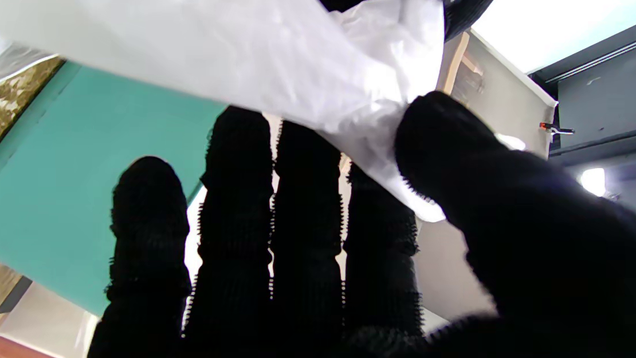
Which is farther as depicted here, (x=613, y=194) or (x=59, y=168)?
(x=613, y=194)

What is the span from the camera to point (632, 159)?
2183mm

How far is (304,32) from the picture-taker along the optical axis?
7.7 cm

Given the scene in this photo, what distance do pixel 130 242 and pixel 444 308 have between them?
90.5cm

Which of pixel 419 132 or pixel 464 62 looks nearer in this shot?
pixel 419 132

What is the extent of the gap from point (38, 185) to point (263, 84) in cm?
24.9

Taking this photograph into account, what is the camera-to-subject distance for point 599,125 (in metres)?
2.396

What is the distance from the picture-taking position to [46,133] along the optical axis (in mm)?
230

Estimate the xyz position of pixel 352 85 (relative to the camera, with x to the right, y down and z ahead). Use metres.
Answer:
(0.009, -0.025, 0.082)

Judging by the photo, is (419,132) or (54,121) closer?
(419,132)

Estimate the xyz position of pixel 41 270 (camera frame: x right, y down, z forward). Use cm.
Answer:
(-21.6, 7.2, 23.4)

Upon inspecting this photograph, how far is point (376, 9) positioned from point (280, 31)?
3.6cm

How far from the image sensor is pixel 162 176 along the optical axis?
0.096m

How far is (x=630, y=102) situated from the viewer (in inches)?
89.30

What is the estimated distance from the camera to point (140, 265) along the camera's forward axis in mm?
90

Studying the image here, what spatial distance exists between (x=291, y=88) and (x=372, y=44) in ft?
0.093

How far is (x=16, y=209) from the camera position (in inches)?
8.75

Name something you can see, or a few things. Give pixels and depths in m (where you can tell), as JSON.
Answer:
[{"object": "glove", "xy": [204, 41]}, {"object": "container", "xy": [72, 183], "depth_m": 0.233}]
